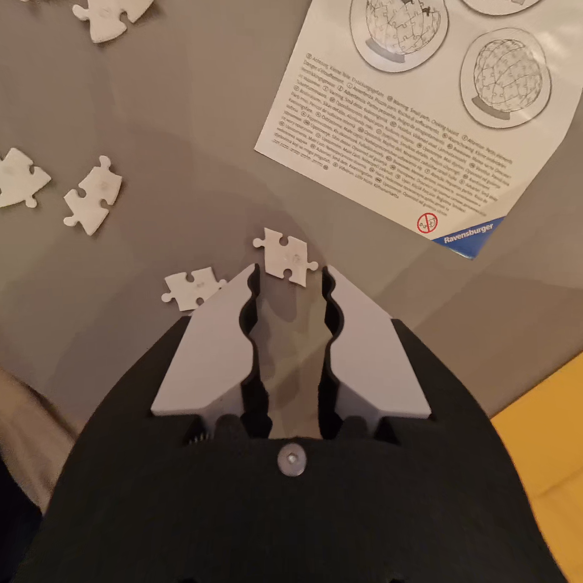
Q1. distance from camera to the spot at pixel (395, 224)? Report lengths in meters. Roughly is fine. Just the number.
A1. 0.15

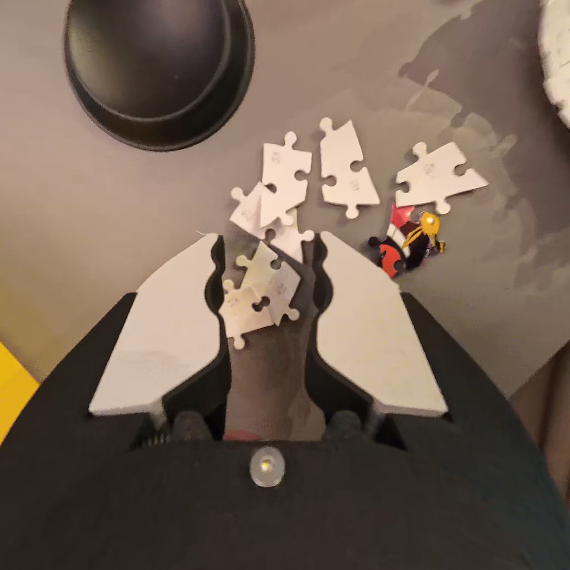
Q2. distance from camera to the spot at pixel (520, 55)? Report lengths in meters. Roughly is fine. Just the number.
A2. 0.13

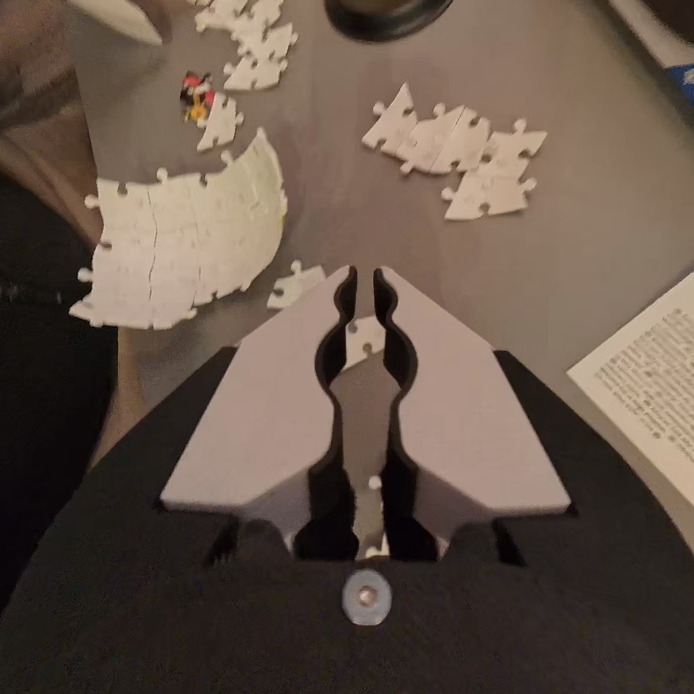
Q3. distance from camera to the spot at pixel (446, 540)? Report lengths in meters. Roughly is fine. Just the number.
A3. 0.08

